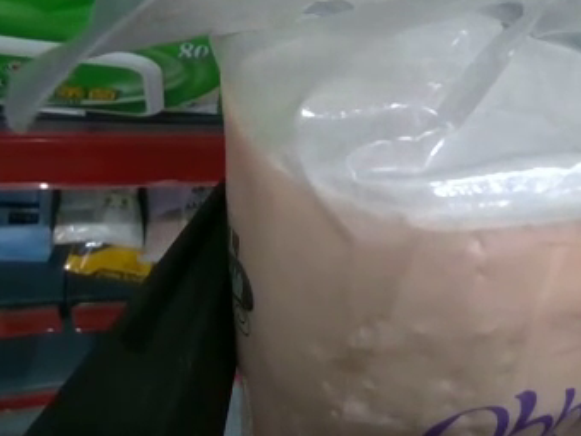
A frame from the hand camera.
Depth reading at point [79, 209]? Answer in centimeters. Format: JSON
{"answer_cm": 74.1}

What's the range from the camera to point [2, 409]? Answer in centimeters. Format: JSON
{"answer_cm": 106.8}

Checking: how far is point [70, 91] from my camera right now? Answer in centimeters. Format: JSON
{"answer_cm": 32.9}

